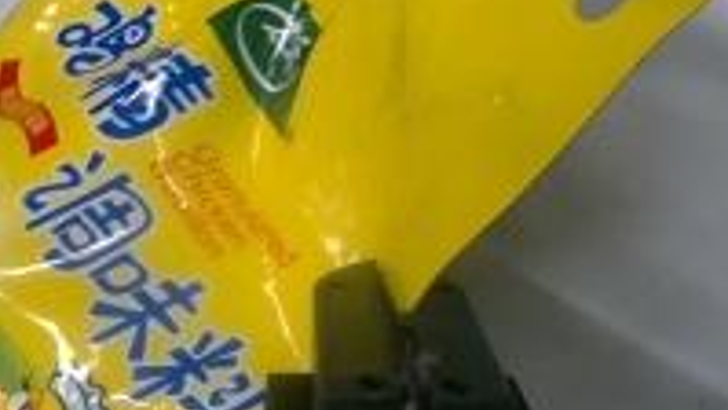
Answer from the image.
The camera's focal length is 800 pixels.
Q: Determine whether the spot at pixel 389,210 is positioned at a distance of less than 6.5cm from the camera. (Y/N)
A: N
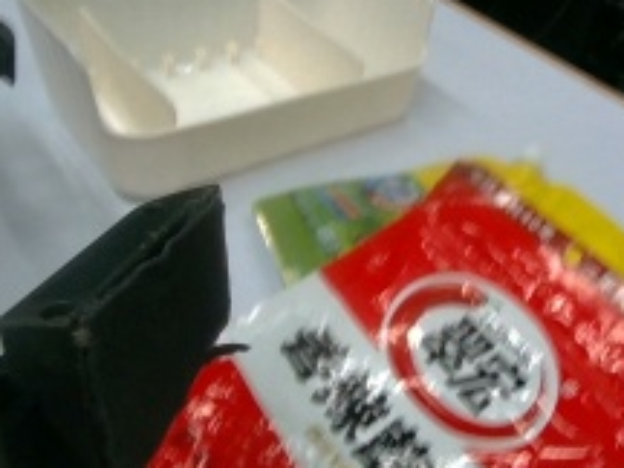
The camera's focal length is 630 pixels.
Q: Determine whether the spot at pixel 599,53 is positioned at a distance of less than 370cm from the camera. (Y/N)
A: Y
